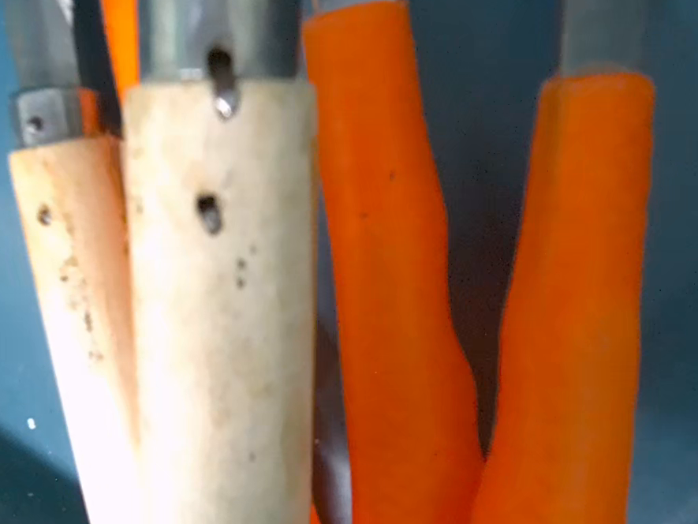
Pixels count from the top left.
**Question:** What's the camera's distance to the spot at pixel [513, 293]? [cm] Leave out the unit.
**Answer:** 9

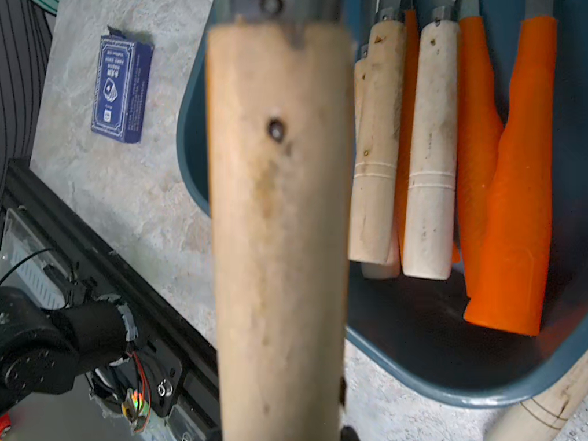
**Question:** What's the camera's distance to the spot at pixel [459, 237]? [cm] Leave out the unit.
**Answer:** 22

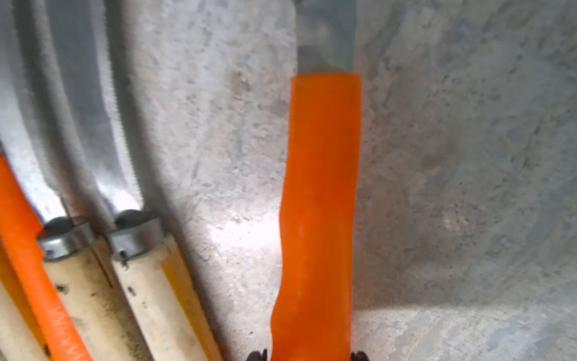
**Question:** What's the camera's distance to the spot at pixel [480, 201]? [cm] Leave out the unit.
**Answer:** 8

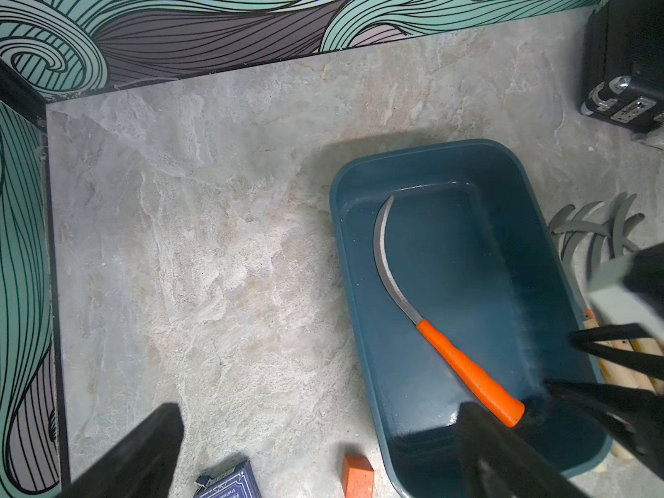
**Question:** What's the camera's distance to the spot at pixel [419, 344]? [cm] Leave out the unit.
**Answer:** 36

